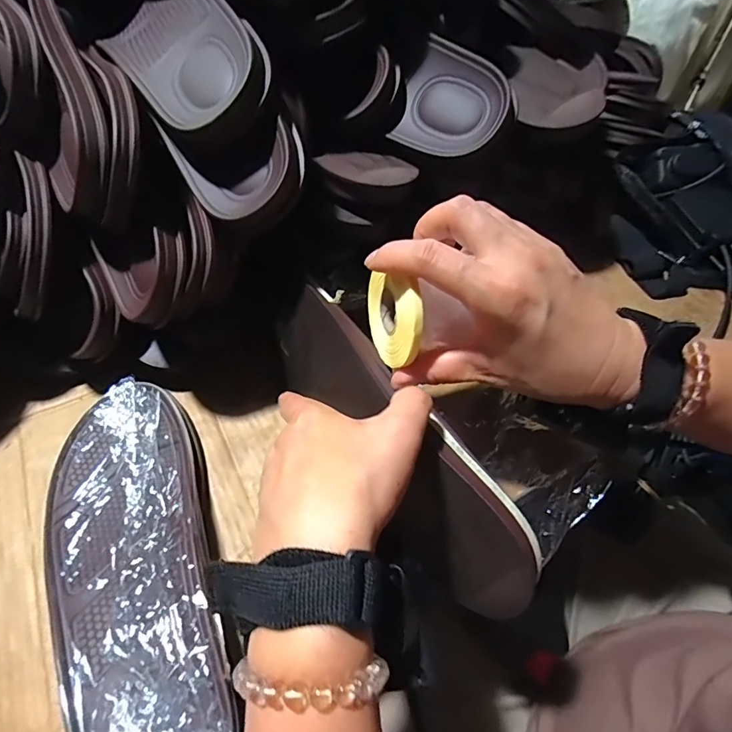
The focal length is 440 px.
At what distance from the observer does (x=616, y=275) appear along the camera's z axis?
48.0 cm

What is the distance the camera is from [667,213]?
0.463m

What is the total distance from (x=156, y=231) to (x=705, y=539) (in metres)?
0.533

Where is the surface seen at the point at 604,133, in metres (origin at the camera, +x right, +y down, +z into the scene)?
(0.292, -0.284, 0.541)

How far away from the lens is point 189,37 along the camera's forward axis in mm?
288

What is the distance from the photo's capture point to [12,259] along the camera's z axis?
313mm

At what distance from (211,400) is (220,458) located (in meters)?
0.056

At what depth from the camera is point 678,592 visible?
15.97 inches

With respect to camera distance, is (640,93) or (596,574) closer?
(596,574)

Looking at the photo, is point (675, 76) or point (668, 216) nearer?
point (668, 216)

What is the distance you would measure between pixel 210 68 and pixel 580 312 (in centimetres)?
26.6

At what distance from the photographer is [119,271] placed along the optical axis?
32.3cm

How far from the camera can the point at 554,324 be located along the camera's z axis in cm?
21.9

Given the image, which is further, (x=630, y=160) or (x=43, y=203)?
(x=630, y=160)

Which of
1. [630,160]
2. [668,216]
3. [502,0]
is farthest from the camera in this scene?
[630,160]

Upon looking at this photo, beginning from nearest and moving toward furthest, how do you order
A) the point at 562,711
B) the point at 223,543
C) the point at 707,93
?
the point at 223,543, the point at 562,711, the point at 707,93

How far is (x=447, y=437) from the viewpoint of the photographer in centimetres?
26.3

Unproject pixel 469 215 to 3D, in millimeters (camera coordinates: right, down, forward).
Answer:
(53, -78, 228)

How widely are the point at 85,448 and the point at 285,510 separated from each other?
0.723 ft

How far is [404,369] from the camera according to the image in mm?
267

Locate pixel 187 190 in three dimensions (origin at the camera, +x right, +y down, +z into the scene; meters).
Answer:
(-0.118, -0.116, 0.292)

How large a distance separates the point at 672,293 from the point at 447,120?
31.3 cm

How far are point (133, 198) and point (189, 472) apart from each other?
18.2 centimetres
